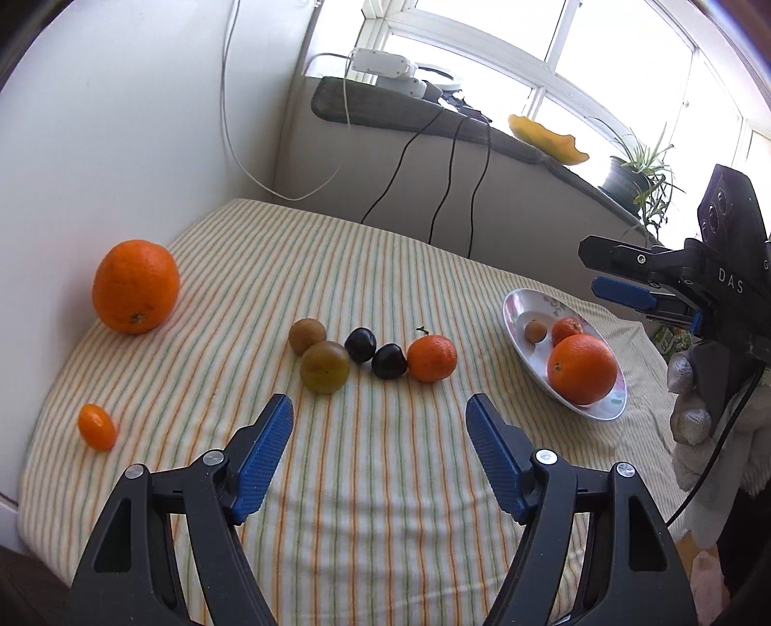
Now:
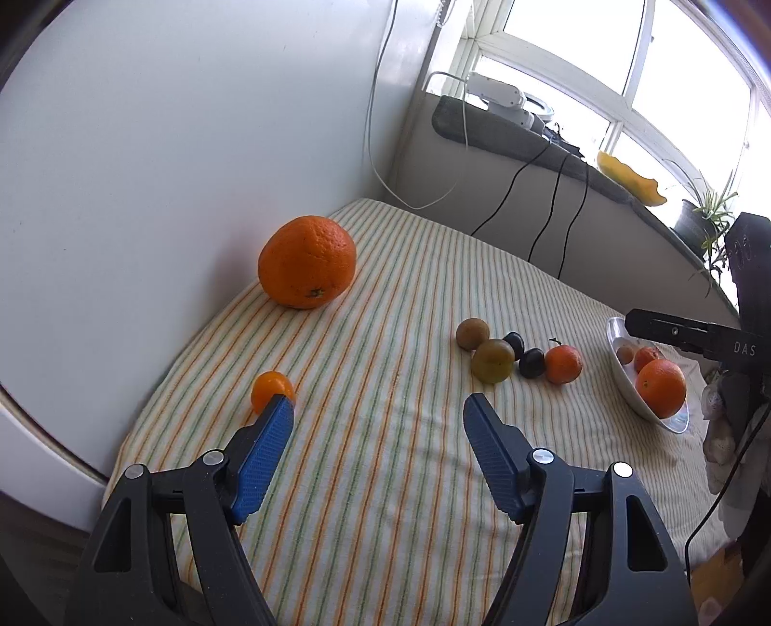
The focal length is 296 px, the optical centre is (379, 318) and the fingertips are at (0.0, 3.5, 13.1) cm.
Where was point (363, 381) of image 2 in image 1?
[178, 404]
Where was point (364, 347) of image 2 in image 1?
[184, 367]
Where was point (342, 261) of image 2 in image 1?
[151, 283]
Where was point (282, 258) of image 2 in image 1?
[100, 289]
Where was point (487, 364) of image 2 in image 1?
[313, 372]
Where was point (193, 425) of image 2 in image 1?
[54, 459]
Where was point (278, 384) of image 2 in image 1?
[94, 417]
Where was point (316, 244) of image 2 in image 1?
[122, 271]
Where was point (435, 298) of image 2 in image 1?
[278, 300]
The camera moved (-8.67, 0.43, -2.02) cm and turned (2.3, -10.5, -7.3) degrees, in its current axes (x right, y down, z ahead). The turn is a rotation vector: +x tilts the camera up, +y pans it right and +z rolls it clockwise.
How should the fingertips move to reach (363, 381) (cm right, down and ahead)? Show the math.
Match in image 1: (178, 404)
Lens distortion: too large to triangulate
Depth ≈ 17.7 cm
Right of the camera = (x - centre x) × depth / focal length = (363 - 379) × 17.7 / 296 = -1.0 cm
Down from the camera = (y - centre y) × depth / focal length = (381 - 318) × 17.7 / 296 = 3.8 cm
Offset = (right, down, depth) - fingertips = (-1.0, 3.8, 17.7) - (0.0, 3.5, 13.1) = (-1.0, 0.3, 4.6) cm
If I closed now, would that point be between the fingertips? no
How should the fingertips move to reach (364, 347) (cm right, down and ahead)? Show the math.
Match in image 1: (184, 367)
Lens distortion: too large to triangulate
Depth ≈ 19.6 cm
Right of the camera = (x - centre x) × depth / focal length = (364 - 379) × 19.6 / 296 = -1.0 cm
Down from the camera = (y - centre y) × depth / focal length = (347 - 318) × 19.6 / 296 = 1.9 cm
Offset = (right, down, depth) - fingertips = (-1.0, 1.9, 19.6) - (0.0, 3.5, 13.1) = (-1.0, -1.6, 6.5) cm
If I closed now, would that point be between the fingertips? no
